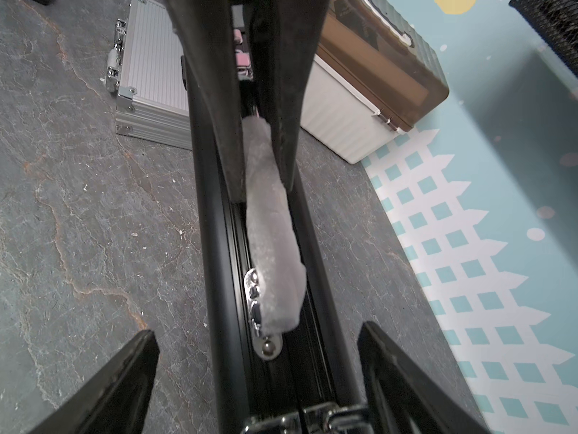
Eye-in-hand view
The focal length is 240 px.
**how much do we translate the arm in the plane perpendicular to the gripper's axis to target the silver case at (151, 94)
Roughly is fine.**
Left: 13 cm, up: 7 cm.

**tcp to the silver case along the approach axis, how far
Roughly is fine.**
27 cm.

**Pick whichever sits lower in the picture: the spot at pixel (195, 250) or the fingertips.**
The fingertips.

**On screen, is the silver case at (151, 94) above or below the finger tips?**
Above.

